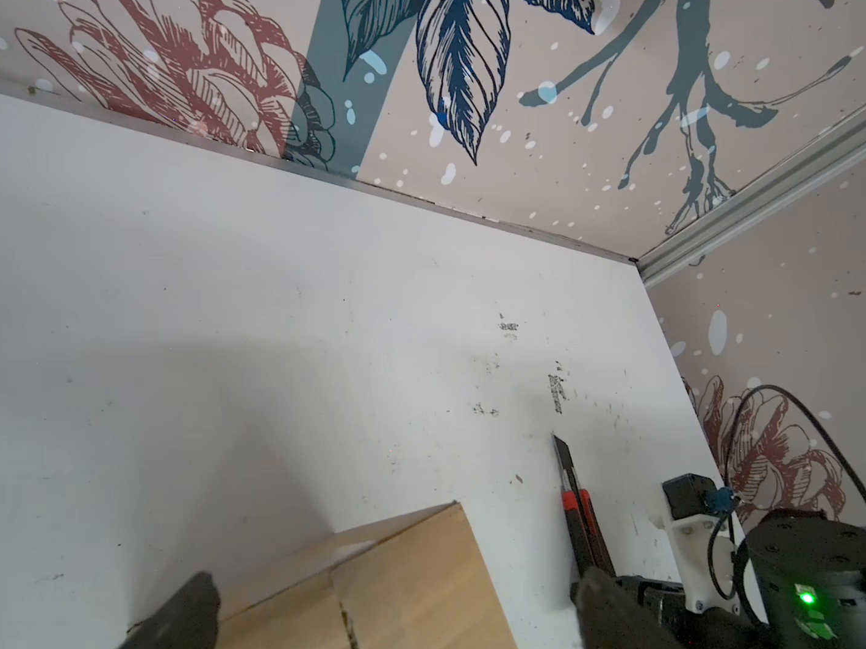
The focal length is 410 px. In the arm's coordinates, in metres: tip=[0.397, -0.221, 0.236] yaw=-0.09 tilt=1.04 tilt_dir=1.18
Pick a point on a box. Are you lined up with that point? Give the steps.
Box: at (367, 635)
Going straight down, the gripper lands at: (311, 593)
Gap right in the image ≈ 0.021 m
Gap up in the image ≈ -0.012 m
Image right, in the arm's axes = (cos(yaw), sin(yaw)) = (cos(-0.09), sin(-0.09)) = (0.996, -0.090)
Image up, in the arm's axes = (-sin(yaw), cos(yaw)) = (0.090, 0.996)
Move = gap right · image right + gap up · image up = 0.021 · (0.996, -0.090) + (-0.012) · (0.090, 0.996) = (0.020, -0.014) m
New position = tip + move = (0.397, -0.221) + (0.020, -0.014) = (0.417, -0.235) m
Length of the move = √(0.020² + (-0.014)²) = 0.024 m
Lined up (within 0.02 m)? 0.024 ≥ 0.02, so no
